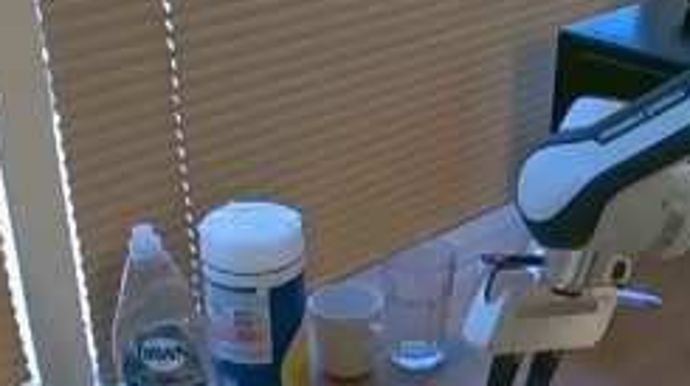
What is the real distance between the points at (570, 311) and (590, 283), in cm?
5.7
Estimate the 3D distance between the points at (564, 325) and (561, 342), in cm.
1.9
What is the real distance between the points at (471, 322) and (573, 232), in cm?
16.6
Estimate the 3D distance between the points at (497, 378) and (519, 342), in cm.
5.2
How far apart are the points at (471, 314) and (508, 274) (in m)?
0.050
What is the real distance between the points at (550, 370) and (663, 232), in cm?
23.4
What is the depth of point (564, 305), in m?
1.122
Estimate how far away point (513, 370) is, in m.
1.116
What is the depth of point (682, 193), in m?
0.970
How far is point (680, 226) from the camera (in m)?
0.976
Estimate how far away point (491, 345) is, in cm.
106.0
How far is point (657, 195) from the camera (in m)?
0.956
